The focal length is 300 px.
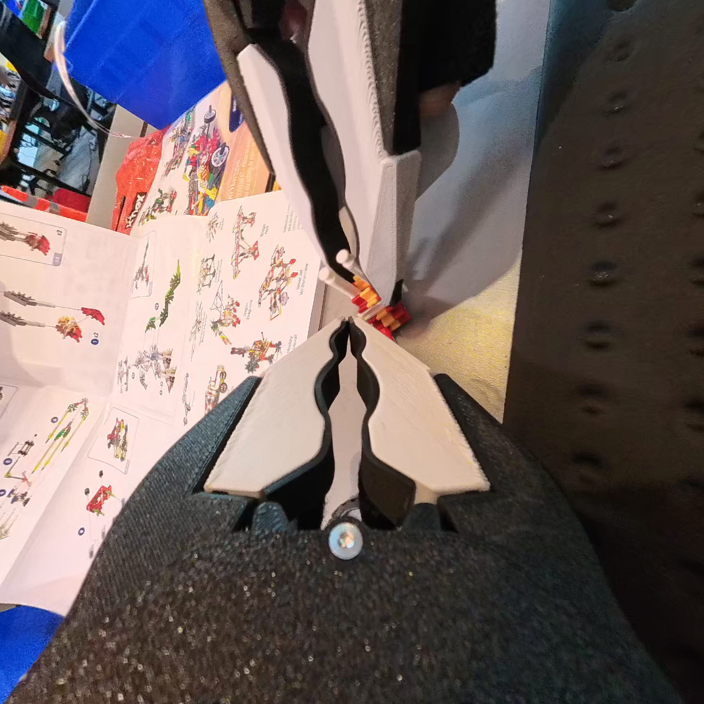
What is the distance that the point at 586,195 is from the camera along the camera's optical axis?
110 millimetres

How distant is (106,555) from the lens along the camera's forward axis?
0.174 feet

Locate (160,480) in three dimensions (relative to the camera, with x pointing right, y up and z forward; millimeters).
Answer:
(-42, -28, 65)

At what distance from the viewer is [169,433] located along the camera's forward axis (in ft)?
0.845

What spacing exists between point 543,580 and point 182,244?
324 millimetres

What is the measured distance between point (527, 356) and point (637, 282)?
0.040 m

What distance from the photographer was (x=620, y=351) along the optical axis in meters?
0.097

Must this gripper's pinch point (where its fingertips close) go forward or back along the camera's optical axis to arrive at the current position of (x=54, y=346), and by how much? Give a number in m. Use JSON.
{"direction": "forward", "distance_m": 0.165}

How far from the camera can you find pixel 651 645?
82 mm

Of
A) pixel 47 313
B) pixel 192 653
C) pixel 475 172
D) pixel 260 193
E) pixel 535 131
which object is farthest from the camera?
pixel 47 313

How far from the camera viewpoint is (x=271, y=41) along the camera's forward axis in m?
0.105

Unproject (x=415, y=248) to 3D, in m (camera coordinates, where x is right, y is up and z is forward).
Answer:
(0.036, 0.059, 0.166)

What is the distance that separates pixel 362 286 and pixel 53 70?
4.018 metres

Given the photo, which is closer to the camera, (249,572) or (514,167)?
(249,572)

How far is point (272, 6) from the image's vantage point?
98 mm

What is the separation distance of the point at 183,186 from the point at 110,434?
28.0 centimetres

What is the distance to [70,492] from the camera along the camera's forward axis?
0.980ft

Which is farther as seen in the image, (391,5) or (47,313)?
(47,313)

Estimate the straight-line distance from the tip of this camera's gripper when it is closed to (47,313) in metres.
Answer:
0.360

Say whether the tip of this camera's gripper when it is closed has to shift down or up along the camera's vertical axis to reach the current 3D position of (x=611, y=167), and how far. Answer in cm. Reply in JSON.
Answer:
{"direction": "up", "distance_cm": 5.2}

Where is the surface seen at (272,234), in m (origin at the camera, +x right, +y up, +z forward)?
(-0.057, 0.085, 0.214)

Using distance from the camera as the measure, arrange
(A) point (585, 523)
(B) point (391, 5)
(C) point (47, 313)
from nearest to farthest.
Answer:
(B) point (391, 5), (A) point (585, 523), (C) point (47, 313)

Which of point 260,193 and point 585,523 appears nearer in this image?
point 585,523

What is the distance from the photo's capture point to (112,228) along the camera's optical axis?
440mm

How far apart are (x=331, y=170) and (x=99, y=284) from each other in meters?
0.332

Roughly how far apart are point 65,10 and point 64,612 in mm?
2843

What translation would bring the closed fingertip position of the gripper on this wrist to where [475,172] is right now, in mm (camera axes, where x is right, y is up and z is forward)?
(64, 79, 3)
